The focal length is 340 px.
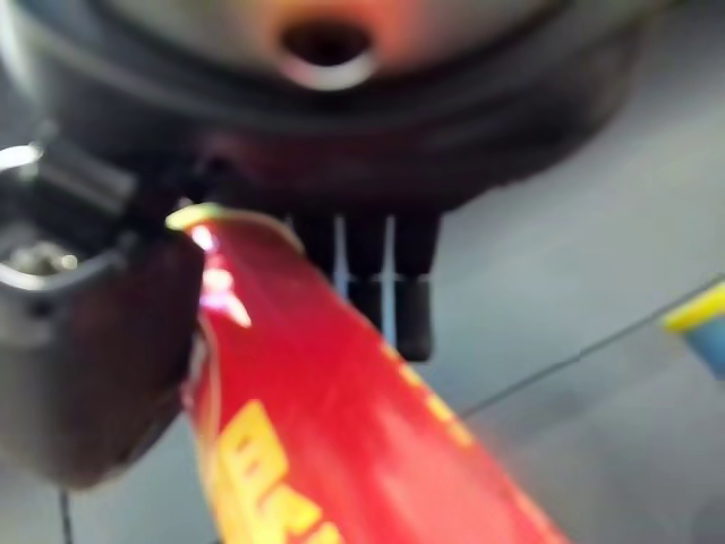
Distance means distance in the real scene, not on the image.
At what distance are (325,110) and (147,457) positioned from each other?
388mm

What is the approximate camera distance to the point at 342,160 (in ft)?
0.188

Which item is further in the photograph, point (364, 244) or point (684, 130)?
point (684, 130)

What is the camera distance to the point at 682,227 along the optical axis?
27.0 centimetres

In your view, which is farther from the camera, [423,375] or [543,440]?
[423,375]

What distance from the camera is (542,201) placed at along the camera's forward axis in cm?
32.2

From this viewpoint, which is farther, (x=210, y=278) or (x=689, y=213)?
(x=689, y=213)

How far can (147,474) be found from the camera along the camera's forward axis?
0.318 m

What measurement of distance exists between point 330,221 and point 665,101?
0.418 meters

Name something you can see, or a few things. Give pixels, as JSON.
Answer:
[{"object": "red can", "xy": [339, 419]}]

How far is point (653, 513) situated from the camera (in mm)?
207

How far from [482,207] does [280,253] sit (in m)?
0.293

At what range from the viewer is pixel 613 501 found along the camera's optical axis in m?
0.215

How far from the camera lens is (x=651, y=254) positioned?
0.880 feet

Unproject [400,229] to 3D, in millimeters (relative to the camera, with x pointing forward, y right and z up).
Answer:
(106, 12, 17)

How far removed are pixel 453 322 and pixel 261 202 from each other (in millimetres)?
250

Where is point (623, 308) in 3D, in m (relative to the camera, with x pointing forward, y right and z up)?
(0.256, 0.196, -0.019)

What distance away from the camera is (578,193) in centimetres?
31.5
